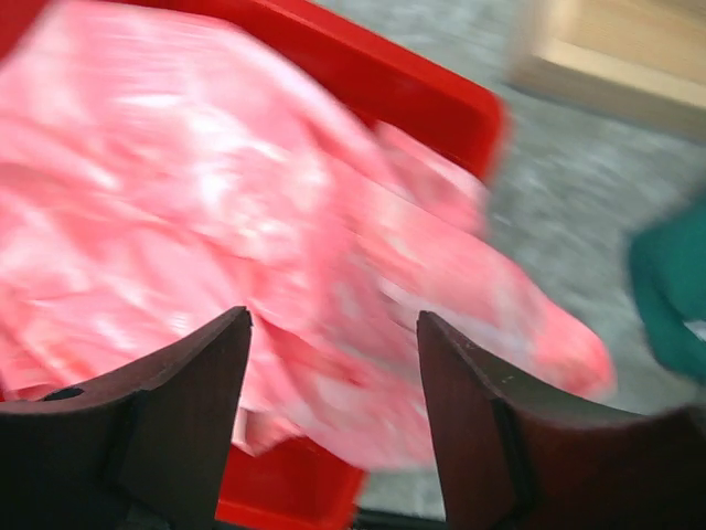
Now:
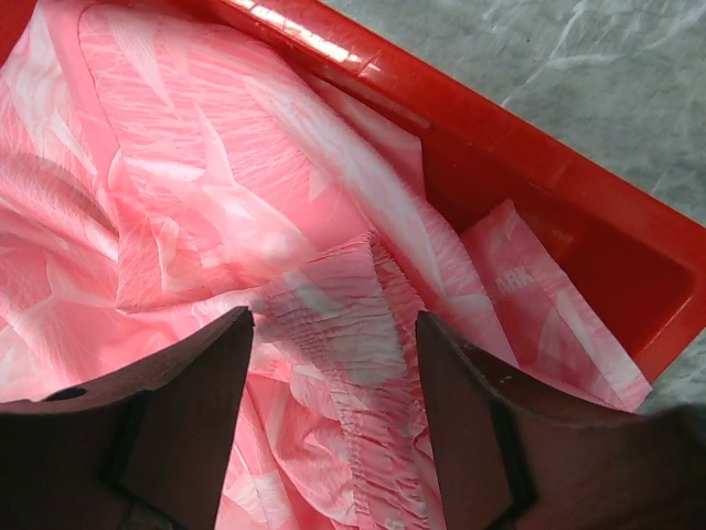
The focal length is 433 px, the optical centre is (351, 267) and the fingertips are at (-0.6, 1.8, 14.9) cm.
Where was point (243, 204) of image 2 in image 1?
[209, 118]
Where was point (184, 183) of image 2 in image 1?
[167, 108]
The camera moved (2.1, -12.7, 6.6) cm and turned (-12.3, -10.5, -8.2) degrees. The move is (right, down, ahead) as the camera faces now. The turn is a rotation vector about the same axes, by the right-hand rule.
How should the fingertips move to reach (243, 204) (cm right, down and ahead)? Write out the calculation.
Same point in image 1: (209, 118)
Lens distortion: small
Without the rotation = (209, 118) rotated by (12.3, 10.5, 8.2) degrees = (313, -2)
Shift in y = -2 - 204 = -206 px
Pixels from centre = -2 - 267 = -269 px
Depth = (focal length * move down - pixels from centre * move ahead) / shift = (433 * (-12.7) - (-269) * 6.6) / (-206) = (-5499.1 - (-1775.4)) / (-206) = -3723.7 / (-206) = 18.1 cm
Right of the camera = (x - centre x) * depth / focal length = (243 - 351) * 18.1 / 433 = -4.5 cm
Down from the camera = (y - centre y) * depth / focal length = (204 - 267) * 18.1 / 433 = -2.6 cm
Offset = (right, down, depth) - fingertips = (-4.5, -2.6, 18.1) - (-0.6, 1.8, 14.9) = (-3.9, -4.4, 3.2) cm
Is that point where the fingertips would close? no
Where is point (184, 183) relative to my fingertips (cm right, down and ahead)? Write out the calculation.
Same point in image 1: (167, 108)
Lens distortion: small
Without the rotation = (167, 108) rotated by (12.3, 10.5, 8.2) degrees = (272, -17)
Shift in y = -17 - 183 = -200 px
Pixels from centre = -17 - 267 = -284 px
Depth = (focal length * move down - pixels from centre * move ahead) / shift = (433 * (-12.7) - (-284) * 6.6) / (-200) = (-5499.1 - (-1874.4)) / (-200) = -3624.7 / (-200) = 18.1 cm
Right of the camera = (x - centre x) * depth / focal length = (184 - 351) * 18.1 / 433 = -7.0 cm
Down from the camera = (y - centre y) * depth / focal length = (183 - 267) * 18.1 / 433 = -3.5 cm
Offset = (right, down, depth) - fingertips = (-7.0, -3.5, 18.1) - (-0.6, 1.8, 14.9) = (-6.4, -5.3, 3.2) cm
Is that point where the fingertips would close? no
